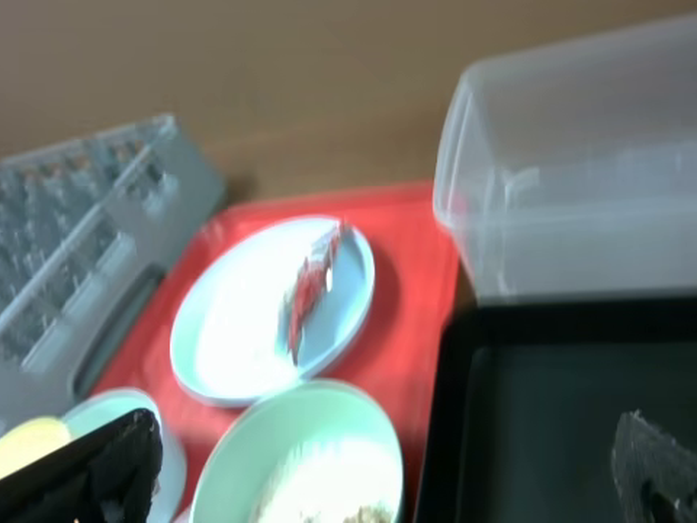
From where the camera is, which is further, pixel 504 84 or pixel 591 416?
pixel 504 84

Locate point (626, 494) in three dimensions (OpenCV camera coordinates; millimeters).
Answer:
(53, 45, 85)

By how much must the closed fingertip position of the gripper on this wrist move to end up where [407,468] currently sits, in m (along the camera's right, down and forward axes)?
(0.027, 0.087, 0.179)

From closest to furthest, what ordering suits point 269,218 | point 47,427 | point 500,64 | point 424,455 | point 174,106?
point 424,455 < point 47,427 < point 500,64 < point 269,218 < point 174,106

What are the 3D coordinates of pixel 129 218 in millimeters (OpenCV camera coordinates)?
(-214, -42, 481)

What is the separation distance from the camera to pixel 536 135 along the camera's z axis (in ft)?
1.243

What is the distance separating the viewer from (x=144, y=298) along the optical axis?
0.481 m

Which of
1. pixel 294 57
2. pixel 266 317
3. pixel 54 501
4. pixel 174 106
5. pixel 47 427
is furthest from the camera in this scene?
pixel 174 106

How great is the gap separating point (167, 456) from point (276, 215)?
265 millimetres

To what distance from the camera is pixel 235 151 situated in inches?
26.52

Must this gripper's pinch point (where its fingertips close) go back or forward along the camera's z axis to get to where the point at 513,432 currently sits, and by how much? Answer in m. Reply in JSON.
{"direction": "forward", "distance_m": 0.168}

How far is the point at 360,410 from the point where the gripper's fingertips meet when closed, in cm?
18.0

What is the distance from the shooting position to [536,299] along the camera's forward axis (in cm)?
27.7

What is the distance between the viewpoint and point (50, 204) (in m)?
0.615

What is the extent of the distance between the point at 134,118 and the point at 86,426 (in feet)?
1.695

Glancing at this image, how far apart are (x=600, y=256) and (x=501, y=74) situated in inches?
6.90

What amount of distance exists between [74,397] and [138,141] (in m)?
0.318

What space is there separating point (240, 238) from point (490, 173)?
26.7 cm

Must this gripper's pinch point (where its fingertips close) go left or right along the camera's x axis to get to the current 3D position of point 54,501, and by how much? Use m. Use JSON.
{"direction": "left", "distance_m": 0.049}

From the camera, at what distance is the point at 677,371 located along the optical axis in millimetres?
247

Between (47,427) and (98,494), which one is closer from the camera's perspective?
(98,494)

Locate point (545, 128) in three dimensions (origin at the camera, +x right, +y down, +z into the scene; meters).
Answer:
(0.162, -0.109, 0.373)

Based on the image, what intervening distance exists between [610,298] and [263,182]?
1.400 feet

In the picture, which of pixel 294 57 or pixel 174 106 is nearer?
pixel 294 57

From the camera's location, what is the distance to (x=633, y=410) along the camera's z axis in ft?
0.798

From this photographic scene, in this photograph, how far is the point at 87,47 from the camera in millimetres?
650

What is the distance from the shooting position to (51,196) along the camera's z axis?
620 millimetres
